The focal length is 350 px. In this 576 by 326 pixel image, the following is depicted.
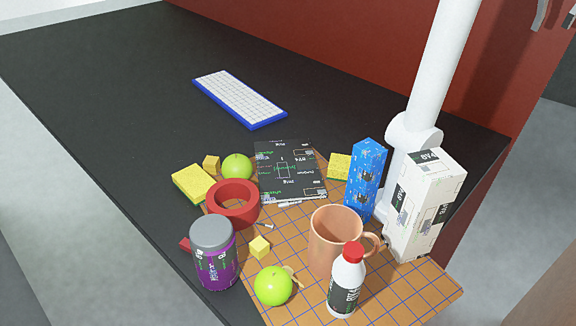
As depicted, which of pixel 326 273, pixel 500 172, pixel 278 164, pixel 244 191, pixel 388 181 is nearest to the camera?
pixel 326 273

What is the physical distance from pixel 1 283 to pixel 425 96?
113.8 centimetres

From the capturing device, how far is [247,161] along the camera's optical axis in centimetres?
78.5

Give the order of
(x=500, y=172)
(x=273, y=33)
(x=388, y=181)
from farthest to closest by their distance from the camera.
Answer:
(x=500, y=172) → (x=273, y=33) → (x=388, y=181)

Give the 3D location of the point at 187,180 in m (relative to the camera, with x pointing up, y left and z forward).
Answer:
(-0.039, 0.226, 0.776)

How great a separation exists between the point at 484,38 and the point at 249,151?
0.683 metres

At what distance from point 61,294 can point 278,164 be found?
113.3 cm

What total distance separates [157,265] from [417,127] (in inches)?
50.21

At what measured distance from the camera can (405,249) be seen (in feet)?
2.041

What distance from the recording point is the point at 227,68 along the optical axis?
1.280 m

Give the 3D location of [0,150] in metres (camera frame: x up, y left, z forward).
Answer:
(0.074, 1.689, 2.039)

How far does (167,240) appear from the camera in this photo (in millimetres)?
686

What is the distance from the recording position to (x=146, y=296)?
4.483 feet

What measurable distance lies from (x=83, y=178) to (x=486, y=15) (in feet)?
6.369

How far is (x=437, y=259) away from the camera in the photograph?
1.389 meters

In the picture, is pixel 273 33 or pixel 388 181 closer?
pixel 388 181

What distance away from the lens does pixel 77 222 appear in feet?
5.385

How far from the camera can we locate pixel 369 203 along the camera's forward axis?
682mm

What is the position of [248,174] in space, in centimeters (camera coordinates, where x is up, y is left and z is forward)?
(-2.7, 8.8, 78.6)

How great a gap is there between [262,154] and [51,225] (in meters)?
1.320

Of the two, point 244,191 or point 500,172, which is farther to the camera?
point 500,172

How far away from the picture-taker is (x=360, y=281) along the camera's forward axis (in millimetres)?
506

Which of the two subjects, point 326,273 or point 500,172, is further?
point 500,172
